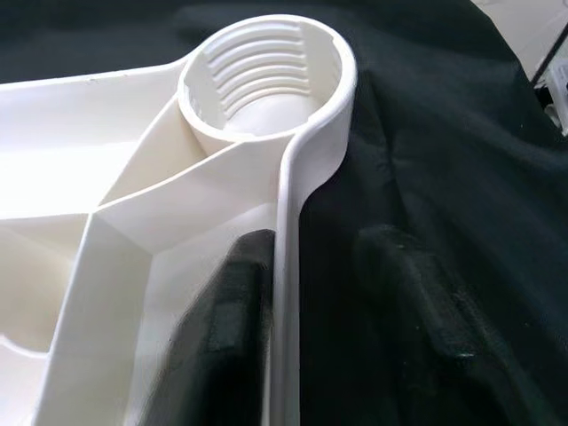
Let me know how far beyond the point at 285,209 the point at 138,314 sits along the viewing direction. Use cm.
3.8 cm

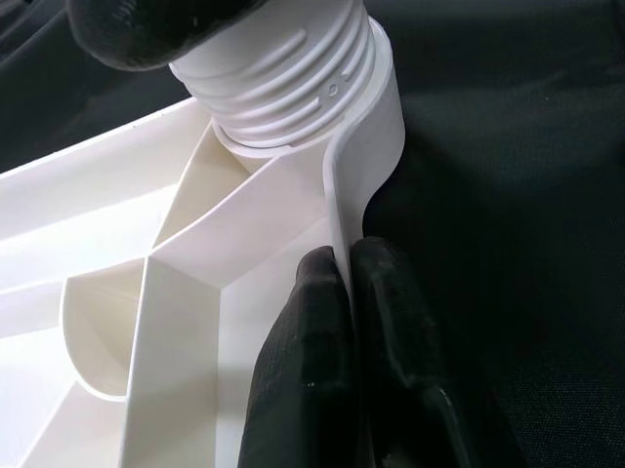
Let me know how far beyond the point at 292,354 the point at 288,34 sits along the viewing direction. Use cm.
2.7 cm

